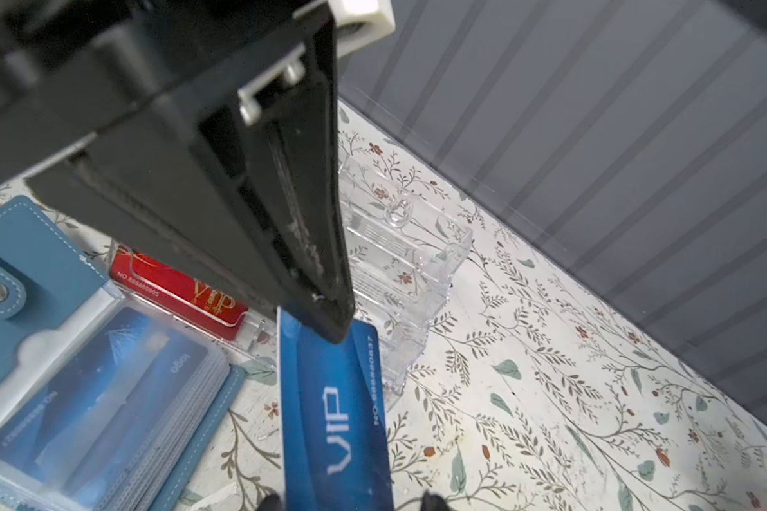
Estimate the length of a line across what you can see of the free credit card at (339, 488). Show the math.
Physical size ≈ 2.7 cm
Edge pixels: (284, 492), (391, 486)
Size in the image = √((391 - 284)² + (492 - 486)²) = 107 px
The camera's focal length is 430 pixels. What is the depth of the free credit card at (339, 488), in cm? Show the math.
Distance from the camera = focal length × physical size / size in the image = 430 × 2.7 / 107 = 10.9 cm
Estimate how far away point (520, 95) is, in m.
0.501
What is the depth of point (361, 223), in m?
0.415
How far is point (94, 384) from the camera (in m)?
0.210
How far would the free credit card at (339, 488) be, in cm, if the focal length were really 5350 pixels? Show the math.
Distance from the camera = focal length × physical size / size in the image = 5350 × 2.7 / 107 = 135.0 cm
